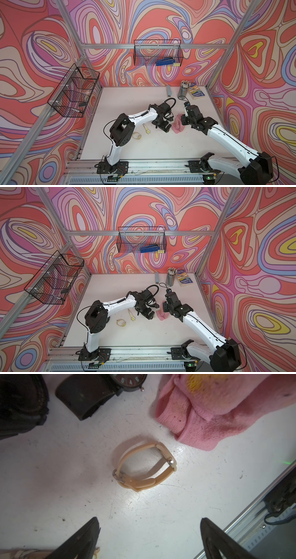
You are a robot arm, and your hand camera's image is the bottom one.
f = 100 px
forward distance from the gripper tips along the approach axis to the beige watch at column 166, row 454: 3.6 centimetres
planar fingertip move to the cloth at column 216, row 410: 6.7 centimetres right, 8.7 centimetres up
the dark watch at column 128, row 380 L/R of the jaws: Left
